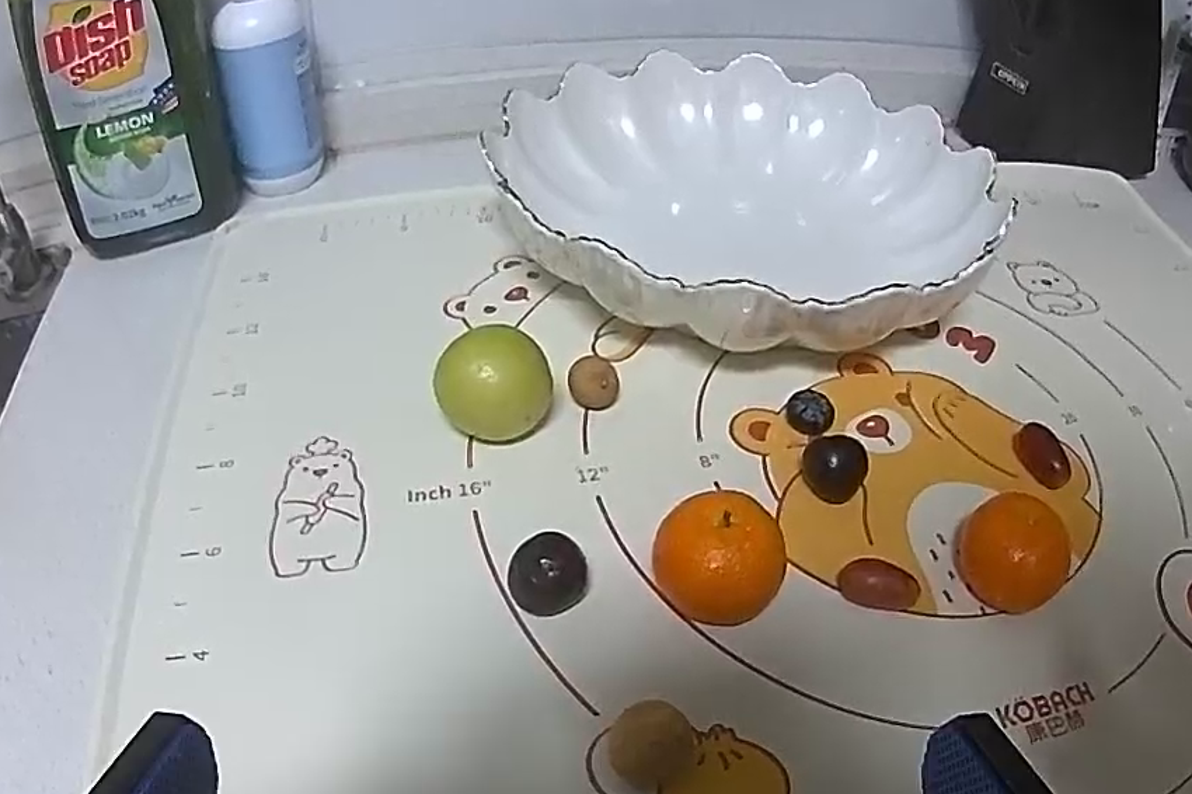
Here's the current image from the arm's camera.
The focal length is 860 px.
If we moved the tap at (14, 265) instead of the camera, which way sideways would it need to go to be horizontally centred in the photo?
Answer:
right
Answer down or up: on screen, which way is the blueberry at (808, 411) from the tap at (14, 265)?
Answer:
down
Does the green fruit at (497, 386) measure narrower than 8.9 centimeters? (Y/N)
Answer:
Y.
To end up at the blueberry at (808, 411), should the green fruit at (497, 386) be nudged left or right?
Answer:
right
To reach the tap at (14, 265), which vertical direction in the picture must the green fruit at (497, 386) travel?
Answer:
up
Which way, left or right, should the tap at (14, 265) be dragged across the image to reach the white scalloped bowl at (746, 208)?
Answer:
right
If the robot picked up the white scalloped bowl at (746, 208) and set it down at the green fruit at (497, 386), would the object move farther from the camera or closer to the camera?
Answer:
closer
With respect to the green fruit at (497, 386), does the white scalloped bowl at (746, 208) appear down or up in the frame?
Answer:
up
